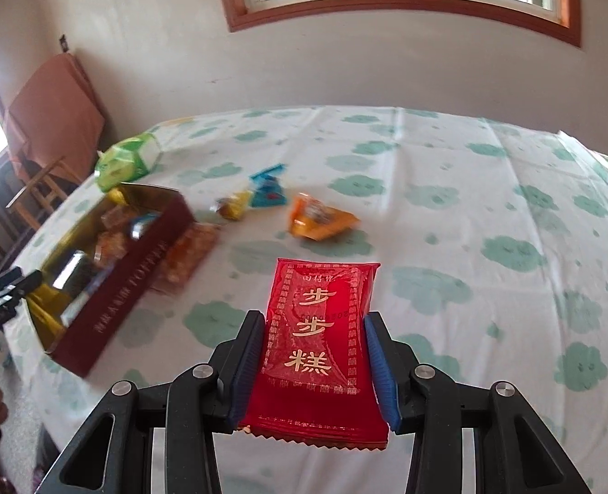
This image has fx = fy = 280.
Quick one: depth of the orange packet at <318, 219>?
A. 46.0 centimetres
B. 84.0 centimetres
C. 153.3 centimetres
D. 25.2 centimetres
D. 25.2 centimetres
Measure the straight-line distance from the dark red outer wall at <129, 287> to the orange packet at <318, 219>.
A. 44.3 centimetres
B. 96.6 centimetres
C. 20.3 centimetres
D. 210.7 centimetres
C. 20.3 centimetres
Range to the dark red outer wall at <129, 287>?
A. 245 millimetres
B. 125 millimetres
A. 245 millimetres
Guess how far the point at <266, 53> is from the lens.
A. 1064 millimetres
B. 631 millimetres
A. 1064 millimetres
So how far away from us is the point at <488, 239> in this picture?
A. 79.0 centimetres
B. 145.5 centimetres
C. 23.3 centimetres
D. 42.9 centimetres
C. 23.3 centimetres
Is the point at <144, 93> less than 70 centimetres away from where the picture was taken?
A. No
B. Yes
A. No
